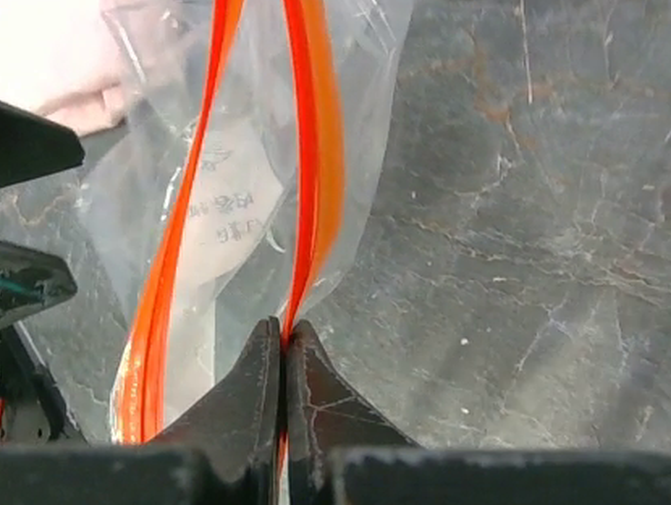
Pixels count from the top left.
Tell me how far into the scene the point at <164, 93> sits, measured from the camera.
14.2 in

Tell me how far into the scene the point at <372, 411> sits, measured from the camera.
3.6 in

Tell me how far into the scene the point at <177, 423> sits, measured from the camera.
3.4 in

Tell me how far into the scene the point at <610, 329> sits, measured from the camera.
8.4 in

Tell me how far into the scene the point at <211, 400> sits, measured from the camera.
3.7 in

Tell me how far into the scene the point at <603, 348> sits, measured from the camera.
8.4 in

